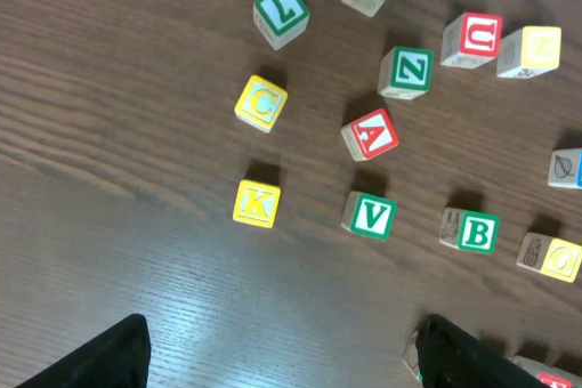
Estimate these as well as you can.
If someone who confuses left with right were asked to point at the object on the left here, which would they point at, the yellow block at (564,258) or the red-lettered cube at (368,132)? Return JSON.

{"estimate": "the yellow block"}

Looking from the camera, where would a wedge on the yellow cube at (261,102) stop it from drifting sideways into the small wooden cube at (406,66), left or right? Return JSON.

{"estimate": "right"}

In a mirrored copy of the camera image, which side of the small wooden cube at (406,66) would the yellow cube at (261,102) appear on: left or right? Return JSON.

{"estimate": "right"}

Moving leftward in the image from the yellow block at (564,258), is the gripper heading toward or away from the red-lettered cube at (368,132)? Return JSON.

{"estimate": "toward"}

